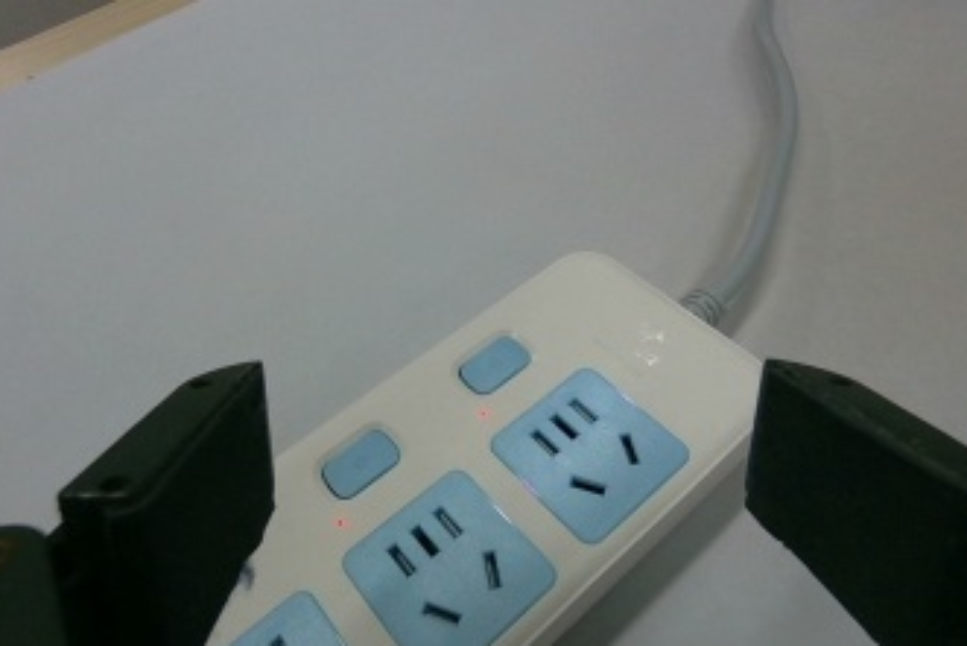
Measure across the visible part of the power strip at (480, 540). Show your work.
True size ≈ 7.1 cm
Endpoints: (353, 407), (564, 629)
Apparent size = √((564 − 353)² + (629 − 407)²) = 306 px
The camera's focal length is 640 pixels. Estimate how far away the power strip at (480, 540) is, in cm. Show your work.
Depth = focal length × true size ÷ apparent size = 640 × 7.1 ÷ 306 = 14.8 cm
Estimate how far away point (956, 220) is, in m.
0.22
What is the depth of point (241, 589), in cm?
13.5
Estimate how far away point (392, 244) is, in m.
0.24
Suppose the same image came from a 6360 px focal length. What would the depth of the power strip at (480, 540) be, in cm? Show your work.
Depth = focal length × true size ÷ apparent size = 6360 × 7.1 ÷ 306 = 147.6 cm
